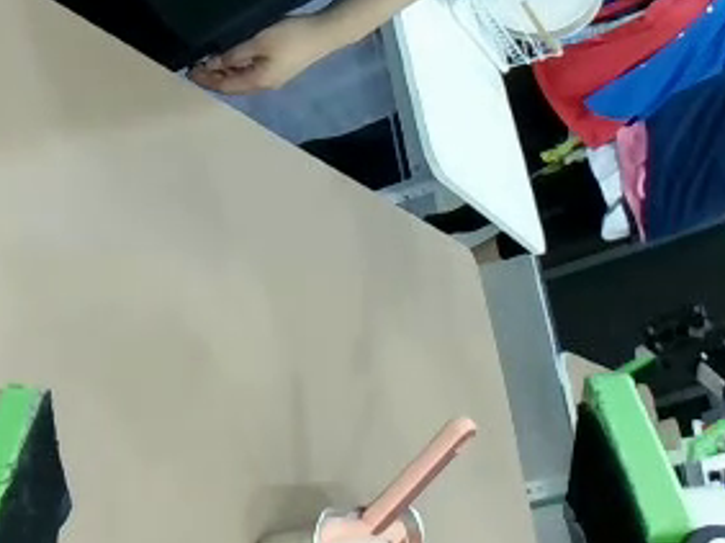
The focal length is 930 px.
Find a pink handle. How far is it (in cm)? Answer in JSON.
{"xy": [417, 477], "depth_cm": 64.1}
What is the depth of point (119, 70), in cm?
67.7
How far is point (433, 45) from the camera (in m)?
1.52
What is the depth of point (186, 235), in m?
0.68
